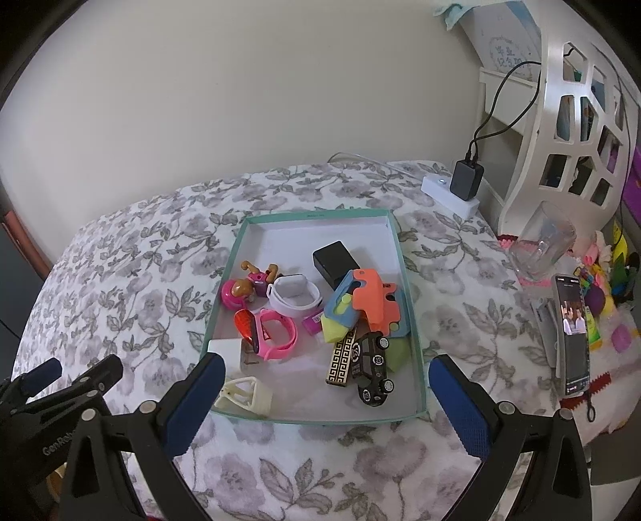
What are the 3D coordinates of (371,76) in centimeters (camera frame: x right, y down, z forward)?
(10.1, -45.3, 39.4)

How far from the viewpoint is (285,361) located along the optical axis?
0.854 feet

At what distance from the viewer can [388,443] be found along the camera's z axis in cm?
19.7

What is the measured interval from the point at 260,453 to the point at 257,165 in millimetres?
608

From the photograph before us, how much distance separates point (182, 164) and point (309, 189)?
393mm

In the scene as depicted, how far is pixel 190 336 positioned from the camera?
0.290 m

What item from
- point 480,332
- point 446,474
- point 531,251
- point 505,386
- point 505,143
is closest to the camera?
point 446,474

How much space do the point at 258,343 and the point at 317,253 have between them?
0.450ft

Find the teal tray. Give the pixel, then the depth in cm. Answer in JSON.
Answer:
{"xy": [413, 321], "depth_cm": 24.9}

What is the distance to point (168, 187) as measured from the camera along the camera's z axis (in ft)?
1.919

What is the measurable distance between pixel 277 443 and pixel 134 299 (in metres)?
0.343

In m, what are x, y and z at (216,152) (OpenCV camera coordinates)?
(-0.277, -0.333, 0.527)

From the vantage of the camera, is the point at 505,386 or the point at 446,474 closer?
the point at 446,474

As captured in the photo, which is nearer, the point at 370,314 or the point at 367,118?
the point at 370,314

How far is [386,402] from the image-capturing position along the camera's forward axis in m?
0.223

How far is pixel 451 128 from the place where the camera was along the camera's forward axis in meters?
0.469

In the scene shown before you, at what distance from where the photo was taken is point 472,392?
7.2cm

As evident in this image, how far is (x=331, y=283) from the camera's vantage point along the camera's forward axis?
0.307 m
